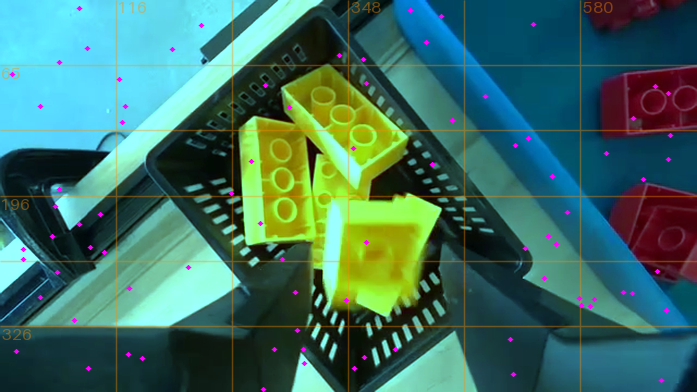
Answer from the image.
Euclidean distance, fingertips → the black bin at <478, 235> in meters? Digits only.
0.094
